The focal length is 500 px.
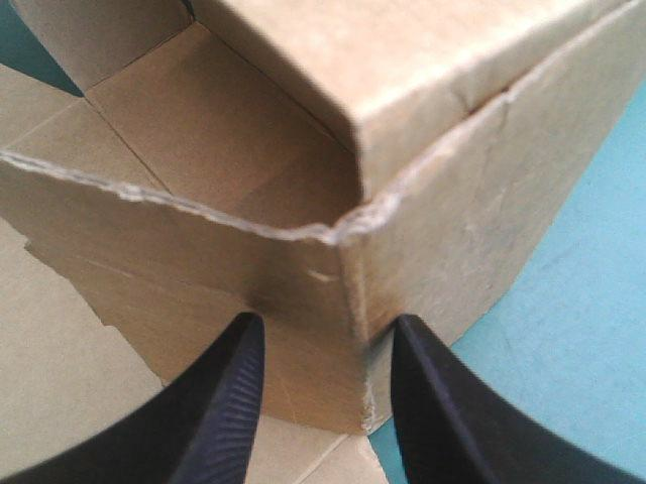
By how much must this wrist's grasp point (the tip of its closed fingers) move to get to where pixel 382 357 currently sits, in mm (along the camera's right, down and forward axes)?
(15, 6, 13)

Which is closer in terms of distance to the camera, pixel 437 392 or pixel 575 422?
pixel 437 392

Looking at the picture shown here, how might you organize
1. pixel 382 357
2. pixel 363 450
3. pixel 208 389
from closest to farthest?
1. pixel 208 389
2. pixel 382 357
3. pixel 363 450

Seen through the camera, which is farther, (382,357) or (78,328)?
(78,328)

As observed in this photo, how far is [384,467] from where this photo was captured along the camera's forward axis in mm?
219

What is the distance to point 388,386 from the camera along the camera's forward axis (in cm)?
16.7

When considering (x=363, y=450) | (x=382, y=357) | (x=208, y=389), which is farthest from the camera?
(x=363, y=450)

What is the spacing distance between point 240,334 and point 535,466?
2.34 inches

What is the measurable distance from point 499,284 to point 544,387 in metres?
0.052

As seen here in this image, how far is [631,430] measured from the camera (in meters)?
0.215

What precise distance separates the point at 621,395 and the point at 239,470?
195 millimetres

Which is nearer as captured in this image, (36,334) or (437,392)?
(437,392)

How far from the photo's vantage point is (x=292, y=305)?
0.349 ft

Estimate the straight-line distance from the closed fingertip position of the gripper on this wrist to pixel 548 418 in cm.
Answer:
14.9

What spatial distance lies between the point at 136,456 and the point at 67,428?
209 millimetres

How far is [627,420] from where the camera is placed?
21.7 cm

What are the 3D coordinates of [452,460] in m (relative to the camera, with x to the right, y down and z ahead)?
(0.019, 0.035, 0.072)

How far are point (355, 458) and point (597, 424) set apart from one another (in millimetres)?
105

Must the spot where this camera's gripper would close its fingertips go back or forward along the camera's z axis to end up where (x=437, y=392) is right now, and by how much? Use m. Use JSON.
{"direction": "back", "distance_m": 0.038}

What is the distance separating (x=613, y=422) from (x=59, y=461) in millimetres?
228

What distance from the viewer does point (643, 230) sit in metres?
0.256

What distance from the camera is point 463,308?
19.2cm

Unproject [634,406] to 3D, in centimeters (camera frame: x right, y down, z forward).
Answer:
(13.6, 8.2, 21.9)

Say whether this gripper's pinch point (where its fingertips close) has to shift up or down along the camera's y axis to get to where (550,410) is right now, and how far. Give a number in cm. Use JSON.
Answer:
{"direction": "down", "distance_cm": 5.3}

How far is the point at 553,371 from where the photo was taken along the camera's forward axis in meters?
0.229

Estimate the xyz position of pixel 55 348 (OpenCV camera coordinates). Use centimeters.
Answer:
(-13.6, 6.6, 25.6)

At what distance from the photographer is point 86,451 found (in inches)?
2.58
